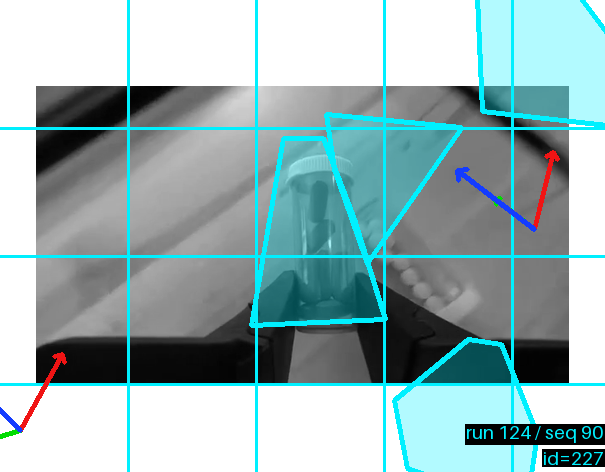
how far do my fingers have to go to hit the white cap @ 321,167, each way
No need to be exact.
Left 0 centimetres, up 5 centimetres, forward 0 centimetres
